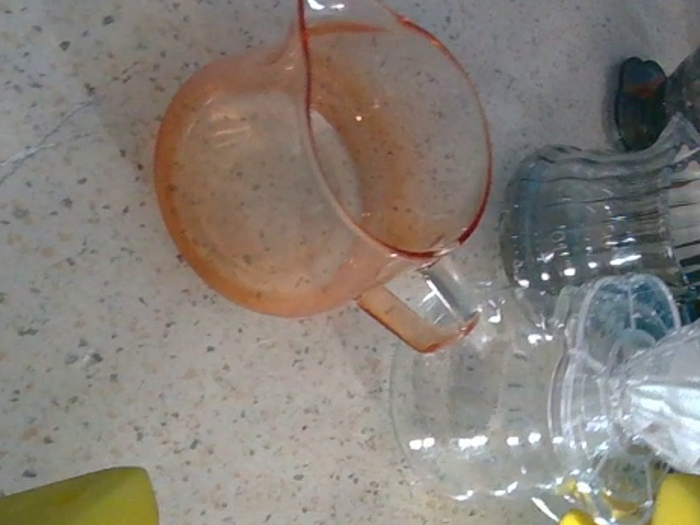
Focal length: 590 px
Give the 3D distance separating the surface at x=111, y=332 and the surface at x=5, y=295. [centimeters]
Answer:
3.3 cm
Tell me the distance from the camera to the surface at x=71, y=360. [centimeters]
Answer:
19.9 cm
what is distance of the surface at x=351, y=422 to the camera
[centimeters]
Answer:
25.8 cm
